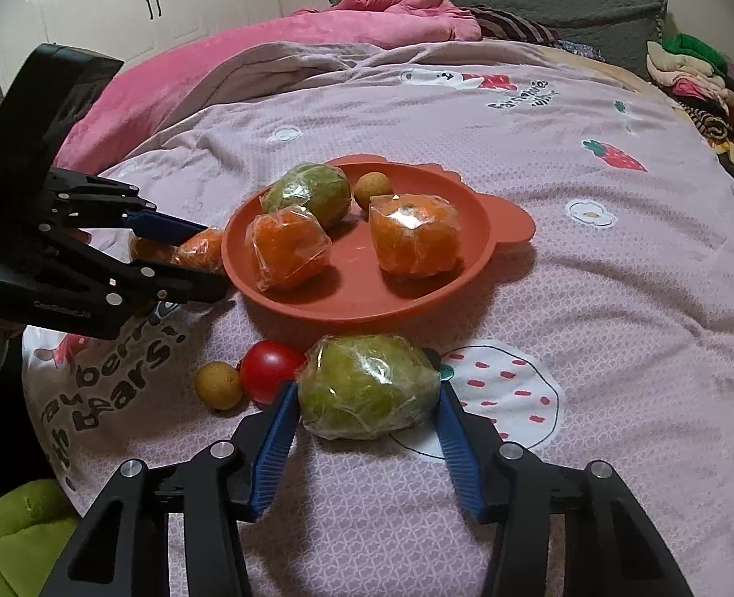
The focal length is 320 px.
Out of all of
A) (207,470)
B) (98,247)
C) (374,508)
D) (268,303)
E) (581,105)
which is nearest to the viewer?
(207,470)

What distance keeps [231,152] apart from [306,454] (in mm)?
260

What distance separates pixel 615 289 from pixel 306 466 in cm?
16.5

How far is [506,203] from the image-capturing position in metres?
0.153

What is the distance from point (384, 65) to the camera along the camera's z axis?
45.5 cm

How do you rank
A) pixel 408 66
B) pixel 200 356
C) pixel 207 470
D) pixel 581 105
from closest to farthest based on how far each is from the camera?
pixel 207 470 < pixel 200 356 < pixel 581 105 < pixel 408 66

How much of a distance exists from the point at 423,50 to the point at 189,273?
0.563 m

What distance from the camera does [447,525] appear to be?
84 mm

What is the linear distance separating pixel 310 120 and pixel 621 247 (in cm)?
28.6

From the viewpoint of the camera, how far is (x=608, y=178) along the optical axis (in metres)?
0.186

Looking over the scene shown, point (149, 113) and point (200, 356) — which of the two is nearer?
point (200, 356)

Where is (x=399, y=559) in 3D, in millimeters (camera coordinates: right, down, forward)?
(11, 84, 78)

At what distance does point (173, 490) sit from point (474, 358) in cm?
11.3

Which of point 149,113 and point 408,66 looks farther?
point 408,66

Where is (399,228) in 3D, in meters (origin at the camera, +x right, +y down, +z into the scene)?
(0.013, -0.029, 0.131)

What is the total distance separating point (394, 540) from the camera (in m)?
0.083

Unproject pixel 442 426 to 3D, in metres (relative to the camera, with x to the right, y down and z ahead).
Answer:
(0.025, 0.043, 0.099)

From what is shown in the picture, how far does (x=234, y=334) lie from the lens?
154 millimetres

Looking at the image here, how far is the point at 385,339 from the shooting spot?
0.352ft

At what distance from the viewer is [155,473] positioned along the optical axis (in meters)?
0.063

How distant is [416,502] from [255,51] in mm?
534

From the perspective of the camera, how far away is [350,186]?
187mm
